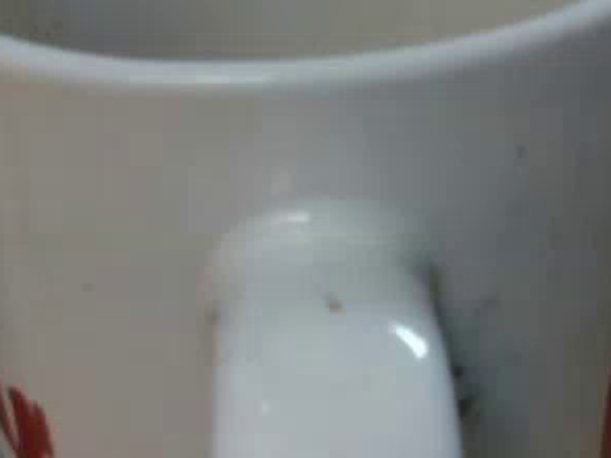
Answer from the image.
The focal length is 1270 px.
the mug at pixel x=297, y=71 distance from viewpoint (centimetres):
10.2
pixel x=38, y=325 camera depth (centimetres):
12.3
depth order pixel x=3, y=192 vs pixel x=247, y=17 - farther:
pixel x=247, y=17
